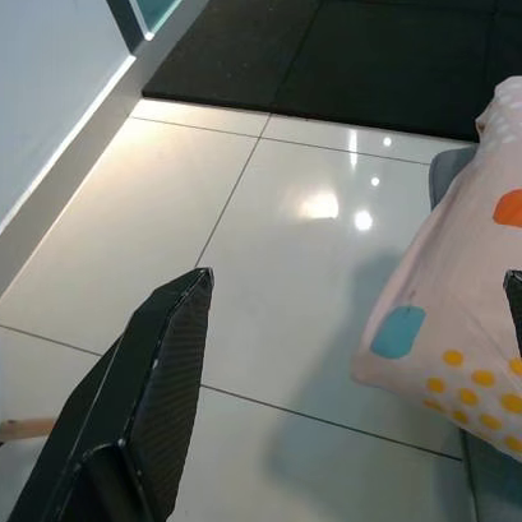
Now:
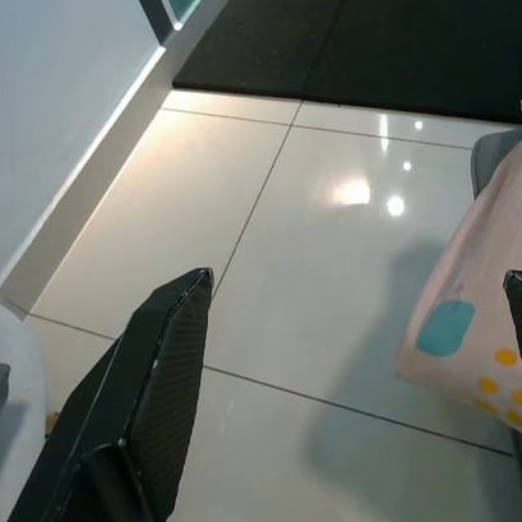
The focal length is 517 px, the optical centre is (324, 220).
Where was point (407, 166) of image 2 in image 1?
[375, 181]
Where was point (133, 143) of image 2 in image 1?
[100, 150]
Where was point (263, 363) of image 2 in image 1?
[225, 371]
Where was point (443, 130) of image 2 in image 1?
[406, 146]
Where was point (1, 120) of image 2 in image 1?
out of view
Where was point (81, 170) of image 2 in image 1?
[45, 176]
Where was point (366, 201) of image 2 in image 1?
[334, 214]
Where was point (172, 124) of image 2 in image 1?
[141, 132]
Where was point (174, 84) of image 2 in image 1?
[143, 94]
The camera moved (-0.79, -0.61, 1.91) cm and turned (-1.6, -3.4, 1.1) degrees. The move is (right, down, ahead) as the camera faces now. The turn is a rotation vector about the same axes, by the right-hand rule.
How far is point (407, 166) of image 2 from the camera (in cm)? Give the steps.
In image 1: (375, 181)
Lens distortion: small
With the camera's turn undone = (375, 181) rotated by (1.6, 3.4, -1.1) degrees = (405, 165)
Parallax in x = 405 - 407 = -2 px, too small to triangulate
Estimated depth ≈ 103.9 cm
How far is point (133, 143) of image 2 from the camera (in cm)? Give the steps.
In image 1: (100, 150)
Lens distortion: small
With the camera's turn undone = (100, 150) rotated by (1.6, 3.4, -1.1) degrees = (133, 141)
Parallax in y = 141 - 143 = -2 px, too small to triangulate
Estimated depth ≈ 117.3 cm
